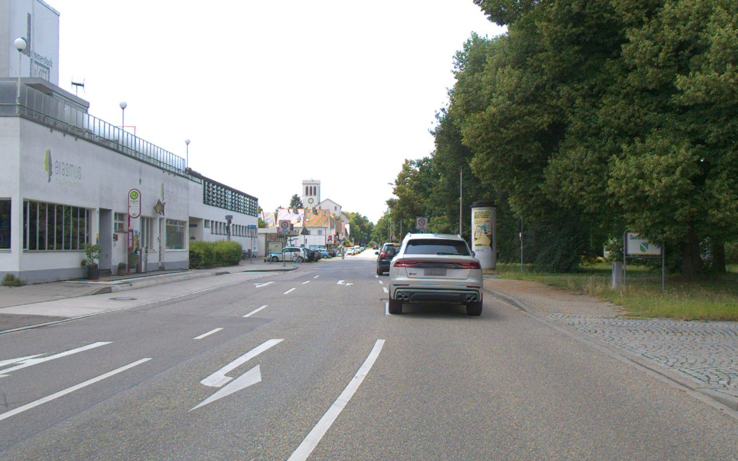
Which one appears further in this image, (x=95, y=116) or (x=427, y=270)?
(x=95, y=116)

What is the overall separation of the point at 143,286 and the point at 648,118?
17.6 m

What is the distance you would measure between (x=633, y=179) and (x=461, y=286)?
7.58m

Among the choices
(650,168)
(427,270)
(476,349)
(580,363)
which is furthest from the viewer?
(650,168)

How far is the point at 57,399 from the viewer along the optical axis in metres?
7.15

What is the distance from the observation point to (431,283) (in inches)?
565

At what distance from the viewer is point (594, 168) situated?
2150cm

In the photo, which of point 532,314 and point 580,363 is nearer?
point 580,363

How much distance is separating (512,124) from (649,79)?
4554 mm

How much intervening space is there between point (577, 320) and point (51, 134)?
59.9ft

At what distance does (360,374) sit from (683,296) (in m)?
13.5

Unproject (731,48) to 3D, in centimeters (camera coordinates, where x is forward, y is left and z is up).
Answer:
(1790, -882, 422)

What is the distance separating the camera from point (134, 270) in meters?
32.8

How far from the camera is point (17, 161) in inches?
878

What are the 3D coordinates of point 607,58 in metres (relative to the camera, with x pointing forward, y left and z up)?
(23.10, -7.49, 5.17)

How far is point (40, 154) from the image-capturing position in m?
23.5

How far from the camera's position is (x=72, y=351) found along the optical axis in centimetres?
1066

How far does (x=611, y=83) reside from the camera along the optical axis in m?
21.9

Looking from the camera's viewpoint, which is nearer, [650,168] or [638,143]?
[650,168]

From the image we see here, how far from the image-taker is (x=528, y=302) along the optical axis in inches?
718

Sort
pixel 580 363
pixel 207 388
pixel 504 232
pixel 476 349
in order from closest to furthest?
pixel 207 388 < pixel 580 363 < pixel 476 349 < pixel 504 232

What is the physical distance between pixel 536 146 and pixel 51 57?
138ft

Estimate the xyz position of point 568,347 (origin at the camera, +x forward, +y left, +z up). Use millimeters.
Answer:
(10868, -2941, -1638)
